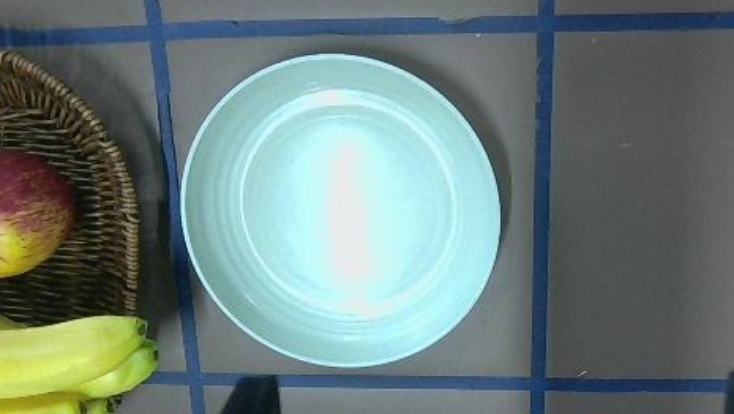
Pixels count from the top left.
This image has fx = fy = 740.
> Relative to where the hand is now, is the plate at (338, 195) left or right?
left
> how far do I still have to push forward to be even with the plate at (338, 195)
12.1 in
